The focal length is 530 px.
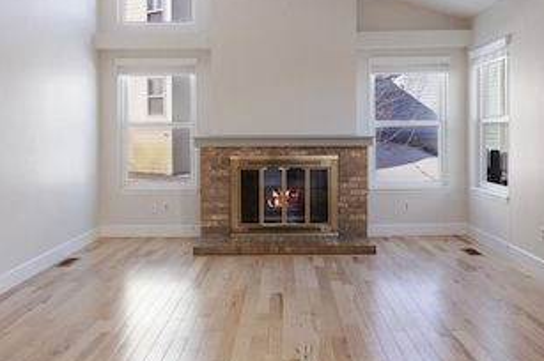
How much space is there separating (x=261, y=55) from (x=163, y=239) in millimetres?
2328

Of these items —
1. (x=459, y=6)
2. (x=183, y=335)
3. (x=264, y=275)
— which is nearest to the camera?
(x=183, y=335)

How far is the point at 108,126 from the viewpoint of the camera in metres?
6.09

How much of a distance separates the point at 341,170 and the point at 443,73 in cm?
172

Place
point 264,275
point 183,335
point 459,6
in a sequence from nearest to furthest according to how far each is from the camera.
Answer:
point 183,335, point 264,275, point 459,6

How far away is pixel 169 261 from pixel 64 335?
1902mm

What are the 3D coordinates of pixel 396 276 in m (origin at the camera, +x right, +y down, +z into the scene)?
(1.01, 0.77, 4.37)

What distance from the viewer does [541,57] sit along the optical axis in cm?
421

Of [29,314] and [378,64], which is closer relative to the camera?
[29,314]

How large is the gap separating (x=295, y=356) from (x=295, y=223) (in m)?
2.94

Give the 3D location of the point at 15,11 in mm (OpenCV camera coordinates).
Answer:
(-1993, -1321, 4020)

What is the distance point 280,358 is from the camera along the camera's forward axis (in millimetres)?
2772

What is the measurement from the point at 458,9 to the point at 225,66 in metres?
2.63

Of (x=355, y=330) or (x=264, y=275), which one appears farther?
(x=264, y=275)

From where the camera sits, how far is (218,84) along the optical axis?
563 cm

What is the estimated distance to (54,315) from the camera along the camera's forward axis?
11.4 feet

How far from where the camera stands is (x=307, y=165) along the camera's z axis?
5640 millimetres

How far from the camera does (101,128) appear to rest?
6.09 meters

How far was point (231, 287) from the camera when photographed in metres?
4.13

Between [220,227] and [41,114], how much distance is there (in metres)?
2.17

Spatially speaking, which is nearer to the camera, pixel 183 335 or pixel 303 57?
pixel 183 335

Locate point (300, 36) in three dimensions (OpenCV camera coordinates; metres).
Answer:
(0.31, -1.58, 5.63)

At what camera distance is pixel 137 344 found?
2.99 meters
